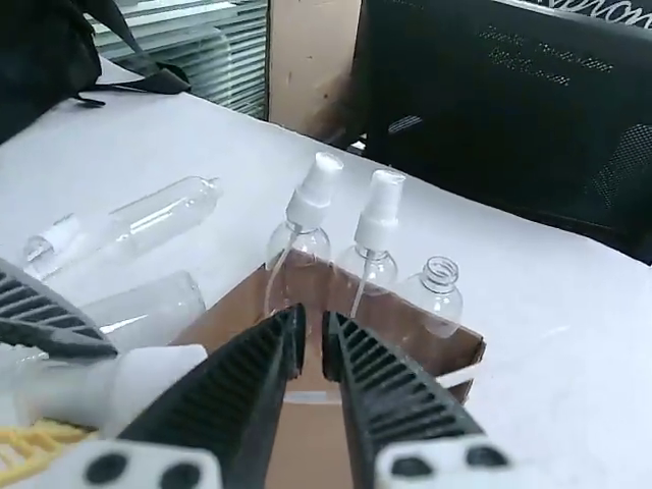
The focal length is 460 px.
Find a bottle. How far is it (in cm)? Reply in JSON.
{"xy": [431, 290], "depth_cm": 25.3}
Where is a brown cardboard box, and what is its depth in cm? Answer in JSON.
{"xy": [311, 455], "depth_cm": 27.9}
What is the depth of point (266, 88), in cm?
113.7
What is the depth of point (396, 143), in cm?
72.0
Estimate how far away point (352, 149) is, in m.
0.813
